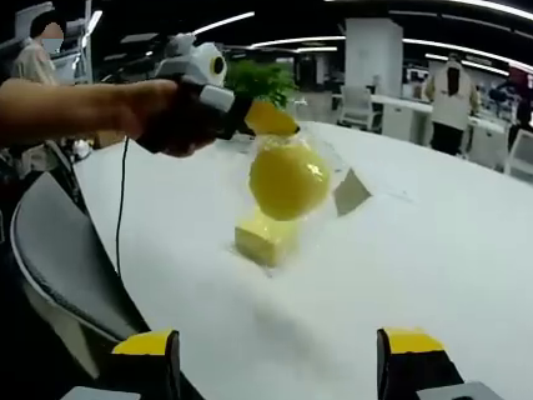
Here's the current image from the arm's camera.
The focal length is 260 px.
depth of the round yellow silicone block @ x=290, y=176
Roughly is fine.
About 24 cm.

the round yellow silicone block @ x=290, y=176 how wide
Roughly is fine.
I'd estimate 8 cm.

